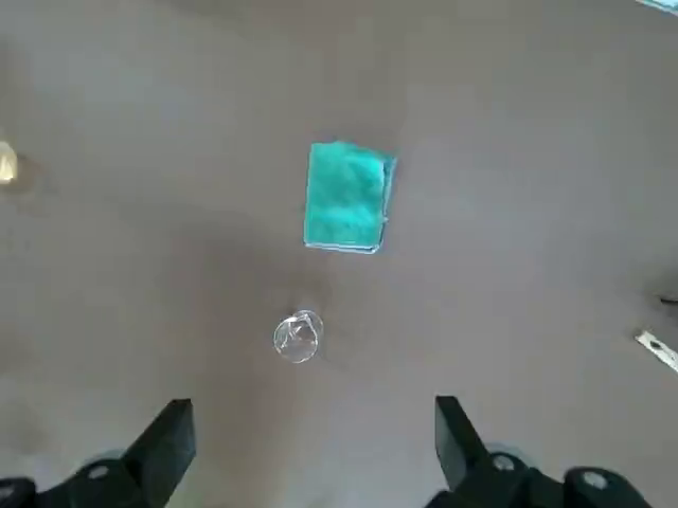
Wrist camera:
Please tell me whether the surface at 494,236 or the surface at 63,432 is farther from the camera. the surface at 63,432
What distance is the surface at 662,61 from the camera at in metres? 0.526 meters
Say the depth of the surface at 208,110. In metres, please. 0.598 meters
Camera-to-surface at 386,311 range in metres? 0.595 meters
distance camera the surface at 249,338
In metres, please. 0.622 meters
How far away from the viewer does the surface at 619,243 sit in metres? 0.551 meters
